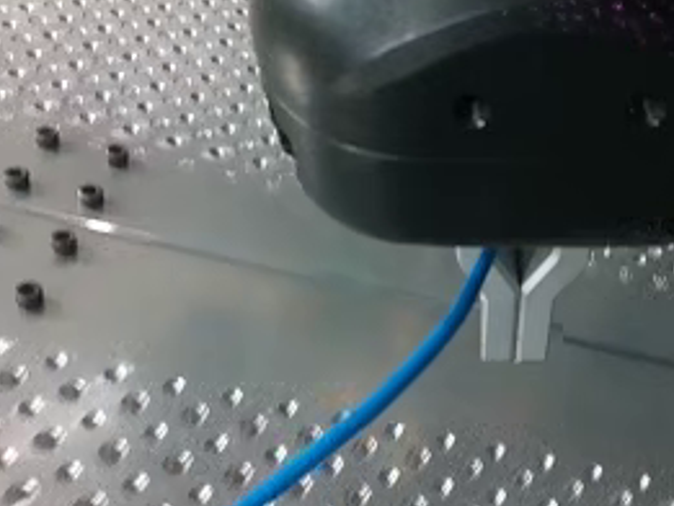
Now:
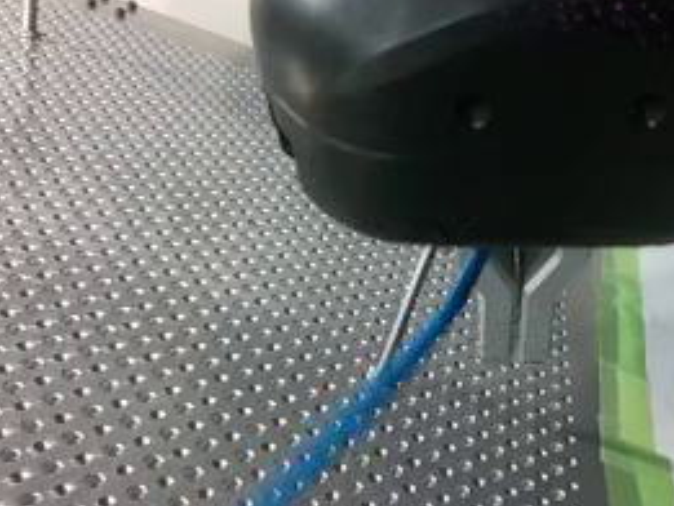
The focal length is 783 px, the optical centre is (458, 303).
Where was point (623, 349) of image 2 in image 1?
out of view
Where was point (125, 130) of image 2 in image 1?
out of view
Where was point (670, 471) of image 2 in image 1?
out of view
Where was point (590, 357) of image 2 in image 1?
out of view
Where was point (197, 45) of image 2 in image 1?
out of view
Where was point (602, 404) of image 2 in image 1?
out of view
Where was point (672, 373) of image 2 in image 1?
out of view
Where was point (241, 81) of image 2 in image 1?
out of view
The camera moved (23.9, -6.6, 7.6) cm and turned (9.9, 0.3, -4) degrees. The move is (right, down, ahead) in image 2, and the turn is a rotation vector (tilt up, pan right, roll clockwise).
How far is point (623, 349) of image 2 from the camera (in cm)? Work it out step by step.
Same point in image 1: out of view, so can't triangulate
Depth by eye ~ 62.3 cm
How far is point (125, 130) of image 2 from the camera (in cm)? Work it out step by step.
Same point in image 1: out of view, so can't triangulate
Depth by eye ~ 63.3 cm
